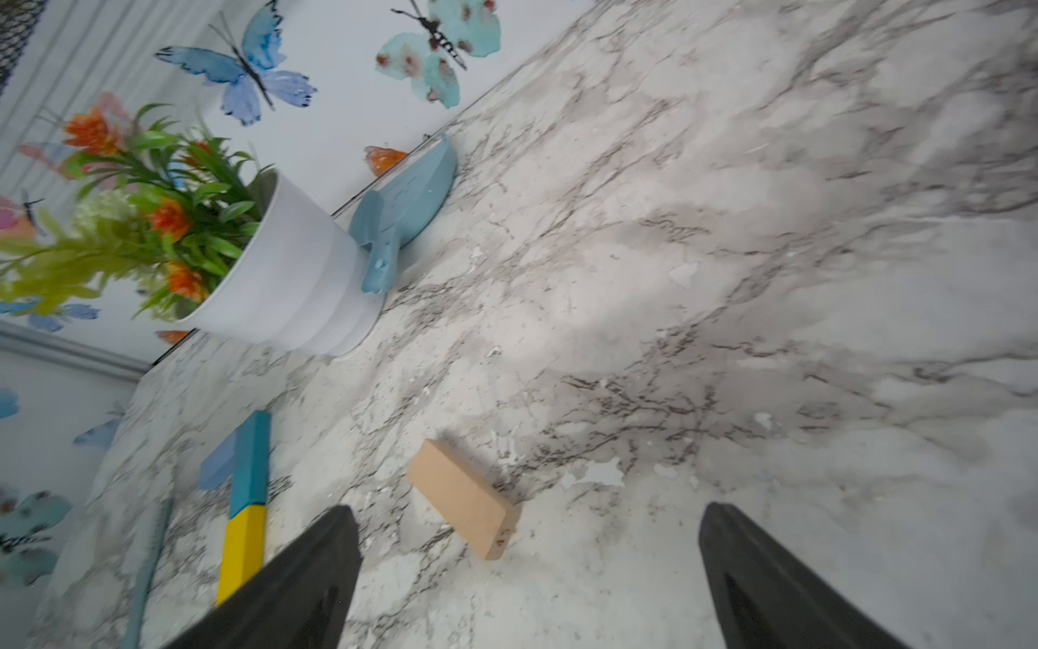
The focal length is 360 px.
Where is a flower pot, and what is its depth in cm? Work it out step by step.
Position in the image: (290, 300)
Opposite edges: (241, 256), (371, 328)
Span in pixels = sqrt((371 - 241)^2 + (328 - 256)^2) = 149 px
Actual span ≈ 11.2 cm
Depth = focal length * actual span / span in pixels = 360 * 11.2 / 149 = 27.1 cm
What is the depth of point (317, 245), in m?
0.28
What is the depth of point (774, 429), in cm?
15.2
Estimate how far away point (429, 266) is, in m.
0.33
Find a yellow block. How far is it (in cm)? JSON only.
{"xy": [243, 544], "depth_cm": 28.5}
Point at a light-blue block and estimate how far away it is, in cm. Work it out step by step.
Position in the image: (250, 476)
Opposite edges: (247, 506), (254, 411)
Span in pixels = sqrt((254 - 247)^2 + (506 - 411)^2) = 95 px
Actual span ≈ 8.8 cm
Depth = focal length * actual span / span in pixels = 360 * 8.8 / 95 = 33.3 cm
